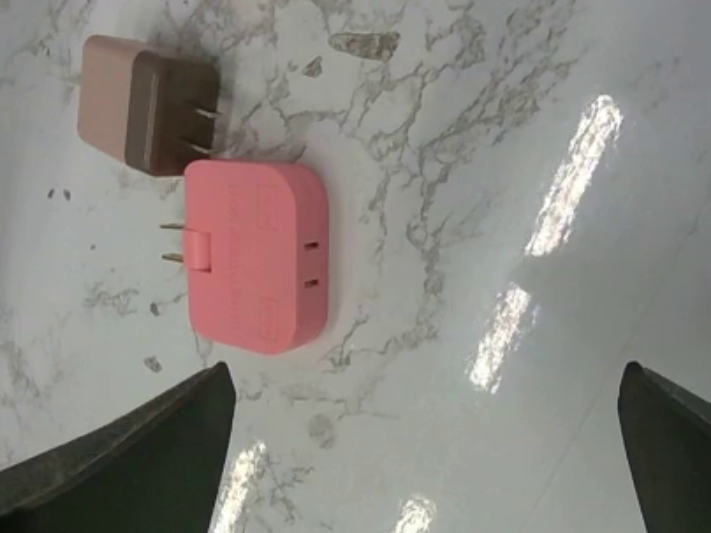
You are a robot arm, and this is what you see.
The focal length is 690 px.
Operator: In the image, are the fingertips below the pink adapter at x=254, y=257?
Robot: Yes.
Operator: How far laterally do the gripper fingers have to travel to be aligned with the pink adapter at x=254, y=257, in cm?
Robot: Maybe 5.7 centimetres left.
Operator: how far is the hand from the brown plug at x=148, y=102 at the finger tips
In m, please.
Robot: Approximately 0.148 metres.
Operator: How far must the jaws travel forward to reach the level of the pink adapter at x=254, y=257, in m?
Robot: 0.077 metres in the pointing direction.
